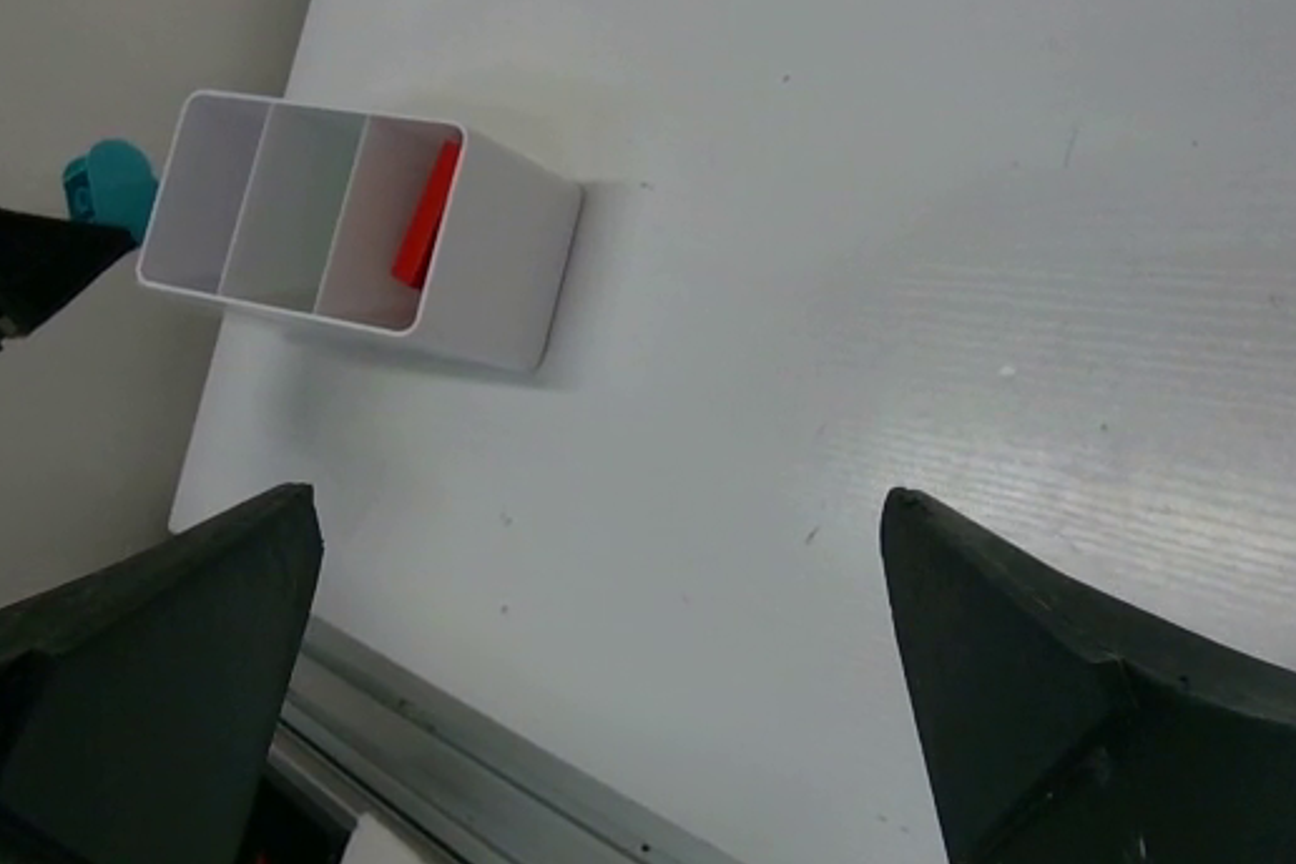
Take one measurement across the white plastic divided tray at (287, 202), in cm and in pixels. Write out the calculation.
Physical size ≈ 19.9 cm
Edges: (164, 172), (564, 270)
Size in pixels = √((564 − 164)² + (270 − 172)²) = 412 px
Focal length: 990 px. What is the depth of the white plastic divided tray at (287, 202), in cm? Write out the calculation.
Distance from the camera = focal length × physical size / size in pixels = 990 × 19.9 / 412 = 47.8 cm
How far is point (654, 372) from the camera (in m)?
0.399
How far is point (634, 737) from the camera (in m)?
0.364
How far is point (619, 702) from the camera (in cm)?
37.3
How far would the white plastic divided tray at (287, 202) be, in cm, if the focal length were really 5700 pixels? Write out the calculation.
Distance from the camera = focal length × physical size / size in pixels = 5700 × 19.9 / 412 = 275.3 cm
